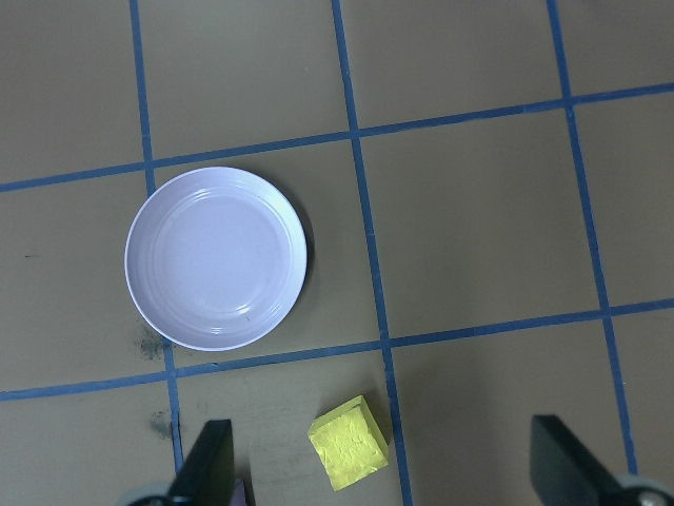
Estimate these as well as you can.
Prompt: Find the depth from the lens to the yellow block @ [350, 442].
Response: 46.9 centimeters

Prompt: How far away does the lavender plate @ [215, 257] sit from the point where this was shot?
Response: 54.7 centimeters

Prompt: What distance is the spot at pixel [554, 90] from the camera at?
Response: 55.2 centimeters

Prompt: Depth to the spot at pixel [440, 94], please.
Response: 55.7 centimeters

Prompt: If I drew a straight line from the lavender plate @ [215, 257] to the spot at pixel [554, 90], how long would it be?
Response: 42.8 centimeters

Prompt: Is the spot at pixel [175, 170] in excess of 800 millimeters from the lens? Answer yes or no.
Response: no

